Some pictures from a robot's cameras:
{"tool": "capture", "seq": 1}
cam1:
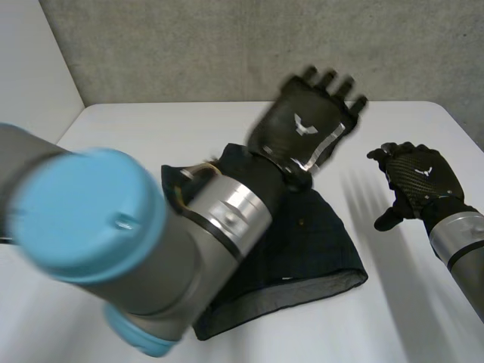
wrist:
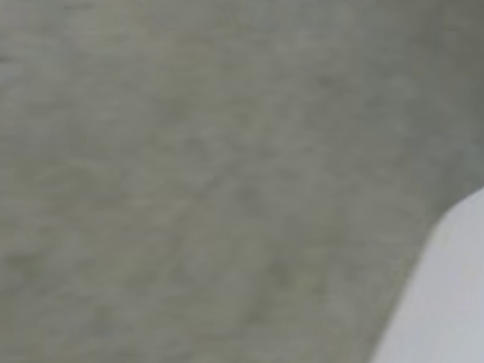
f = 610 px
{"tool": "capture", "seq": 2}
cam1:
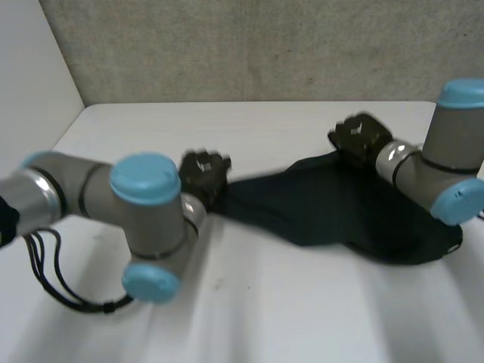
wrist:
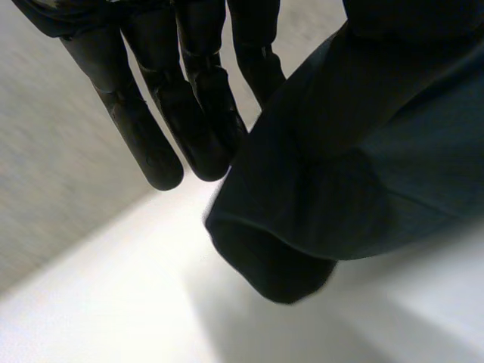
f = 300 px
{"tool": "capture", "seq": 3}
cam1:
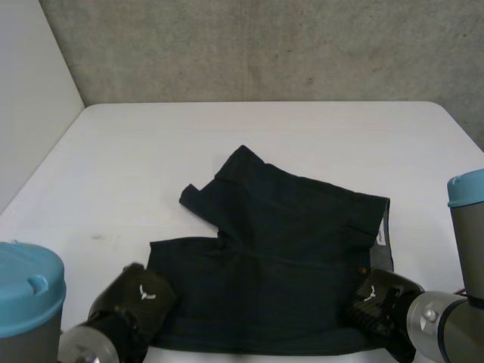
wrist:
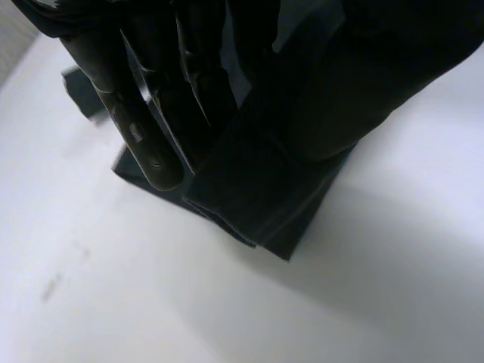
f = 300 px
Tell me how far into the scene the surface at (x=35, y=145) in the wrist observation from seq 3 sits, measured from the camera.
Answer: Approximately 0.653 m.
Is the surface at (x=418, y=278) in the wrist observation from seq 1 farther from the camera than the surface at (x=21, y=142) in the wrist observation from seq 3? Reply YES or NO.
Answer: YES.
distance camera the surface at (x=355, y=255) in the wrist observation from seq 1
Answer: Approximately 0.844 m.
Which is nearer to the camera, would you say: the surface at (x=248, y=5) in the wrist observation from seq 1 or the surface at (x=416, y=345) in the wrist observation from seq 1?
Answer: The surface at (x=416, y=345) in the wrist observation from seq 1.
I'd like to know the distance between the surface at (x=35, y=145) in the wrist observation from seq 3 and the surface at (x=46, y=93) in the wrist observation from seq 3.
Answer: Approximately 0.116 m.
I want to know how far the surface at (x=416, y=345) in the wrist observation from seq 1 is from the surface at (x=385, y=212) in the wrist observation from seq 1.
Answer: Approximately 0.233 m.
